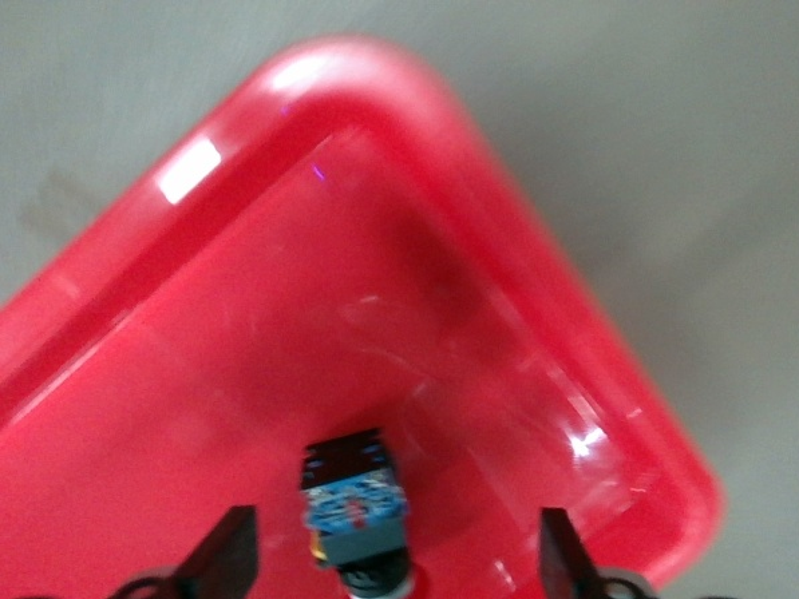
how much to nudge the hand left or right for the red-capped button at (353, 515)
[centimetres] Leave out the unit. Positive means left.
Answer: 2.0
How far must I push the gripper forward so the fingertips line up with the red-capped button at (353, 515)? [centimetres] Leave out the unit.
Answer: 3.3
